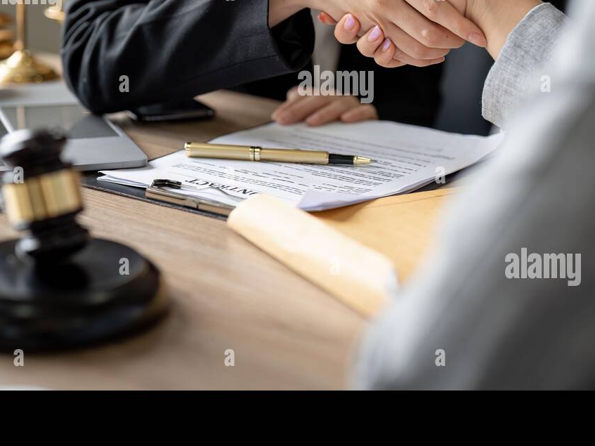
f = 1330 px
The contract document at pixel <319, 181> — how long is it? Measure in metres. A rough figure will do. Answer: 0.30 meters.
Estimate the gold fountain pen at pixel <271, 154>'s real width, not how big it looks in the image. Measure in metres. A rough figure will do. Answer: 0.01 meters.
real length of the gold fountain pen at pixel <271, 154>? Measure in metres. A rough figure will do. Answer: 0.14 meters.
I'd like the distance from the camera to the round sound block at pixel <46, 298>. Measure in metres. A rough figure will do. Answer: 0.74 meters.
Judging from the image, how far is the round sound block at pixel <46, 298> from the black smartphone at pixel <172, 112>? Measure in metres. A rough figure will do. Answer: 0.43 meters.
Could you estimate how far the gold fountain pen at pixel <271, 154> is from the camera? Measure in metres. A rough figure will do. Answer: 1.02 meters.
